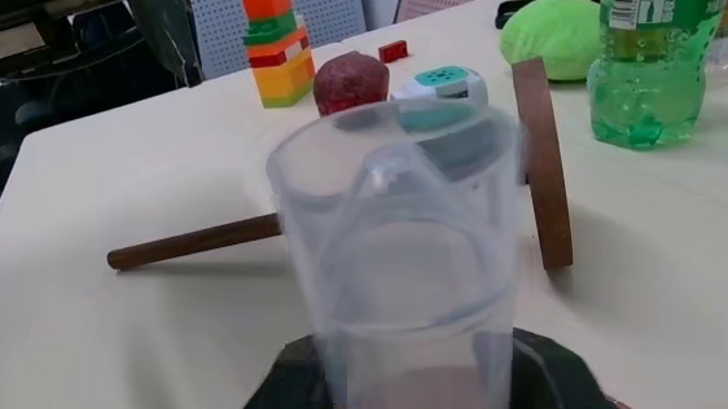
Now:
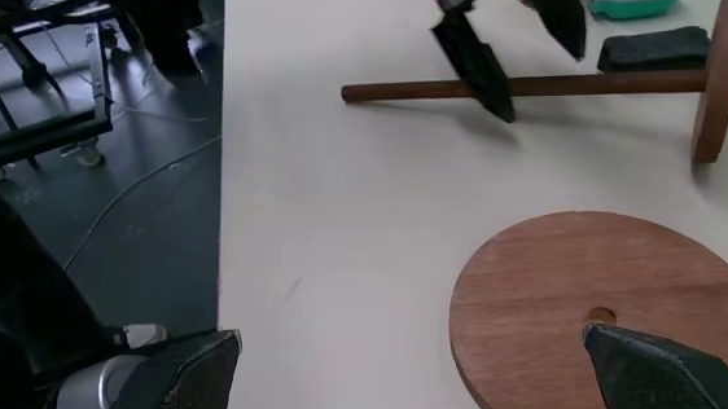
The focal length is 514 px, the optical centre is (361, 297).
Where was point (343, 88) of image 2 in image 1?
[110, 254]
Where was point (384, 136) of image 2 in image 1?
[160, 305]
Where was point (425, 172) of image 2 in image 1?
[210, 346]
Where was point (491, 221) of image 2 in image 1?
hidden
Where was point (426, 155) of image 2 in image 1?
[213, 322]
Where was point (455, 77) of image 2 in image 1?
[255, 218]
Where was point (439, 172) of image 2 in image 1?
[229, 342]
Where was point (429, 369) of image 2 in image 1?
out of view
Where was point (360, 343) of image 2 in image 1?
out of view
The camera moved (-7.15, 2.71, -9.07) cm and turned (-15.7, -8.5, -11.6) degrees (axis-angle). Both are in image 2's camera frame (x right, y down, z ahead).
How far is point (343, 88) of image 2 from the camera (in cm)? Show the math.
In image 1: (110, 254)
Lens distortion: small
Without the rotation = (110, 254) rotated by (15.7, 8.5, 11.6) degrees = (212, 69)
Shift in x = 212 - 343 = -131 px
Pixels from centre = 212 - 361 = -149 px
Depth = (focal length × move right - pixels from centre × move ahead) / shift = (514 × (-7.15) - (-149) × (-9.07)) / (-131) = (-3675.1 - 1351.43) / (-131) = -5026.53 / (-131) = 38.4 cm
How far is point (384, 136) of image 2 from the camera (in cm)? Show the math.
In image 1: (160, 305)
Lens distortion: small
Without the rotation = (160, 305) rotated by (15.7, 8.5, 11.6) degrees = (254, 131)
Shift in x = 254 - 384 = -130 px
Pixels from centre = 254 - 361 = -107 px
Depth = (focal length × move right - pixels from centre × move ahead) / shift = (514 × (-7.15) - (-107) × (-9.07)) / (-130) = (-3675.1 - 970.49) / (-130) = -4645.59 / (-130) = 35.7 cm
